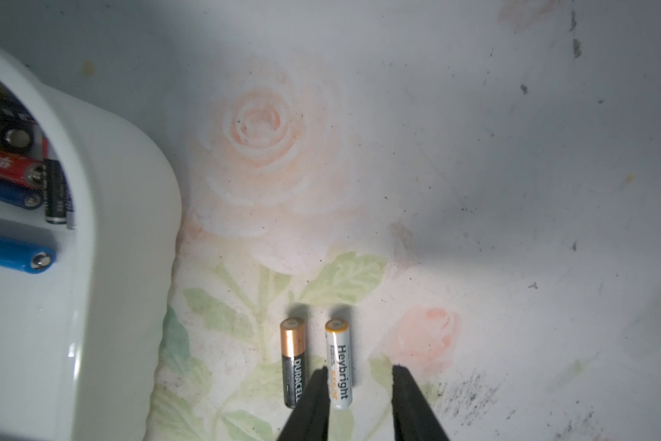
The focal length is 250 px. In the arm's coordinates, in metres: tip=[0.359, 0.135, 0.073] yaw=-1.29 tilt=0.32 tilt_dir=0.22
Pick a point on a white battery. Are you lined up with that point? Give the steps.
White battery: pixel (337, 326)
Going straight down, the gripper lands at: (351, 305)
Gap right in the picture ≈ -0.009 m
Gap up in the picture ≈ -0.008 m
Picture right, in the arm's axes = (cos(yaw), sin(yaw)) = (cos(-1.29), sin(-1.29)) = (0.277, -0.961)
Picture up, in the arm's axes = (-sin(yaw), cos(yaw)) = (0.961, 0.277)
Move = gap right · picture right + gap up · picture up = -0.009 · (0.277, -0.961) + (-0.008) · (0.961, 0.277) = (-0.010, 0.006) m
New position = tip + move = (0.359, 0.135) + (-0.010, 0.006) = (0.349, 0.141) m
Length of the move = √((-0.010)² + 0.006²) = 0.012 m
Lined up (within 0.02 m)? 0.012 < 0.02, so yes
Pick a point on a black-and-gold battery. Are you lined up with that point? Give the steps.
Black-and-gold battery: pixel (291, 325)
Going straight down, the gripper lands at: (351, 305)
Gap right in the picture ≈ -0.034 m
Gap up in the picture ≈ -0.007 m
Picture right, in the arm's axes = (cos(yaw), sin(yaw)) = (cos(-1.29), sin(-1.29)) = (0.277, -0.961)
Picture up, in the arm's axes = (-sin(yaw), cos(yaw)) = (0.961, 0.277)
Move = gap right · picture right + gap up · picture up = -0.034 · (0.277, -0.961) + (-0.007) · (0.961, 0.277) = (-0.016, 0.031) m
New position = tip + move = (0.359, 0.135) + (-0.016, 0.031) = (0.343, 0.166) m
Length of the move = √((-0.016)² + 0.031²) = 0.035 m
Lined up (within 0.02 m)? 0.035 ≥ 0.02, so no
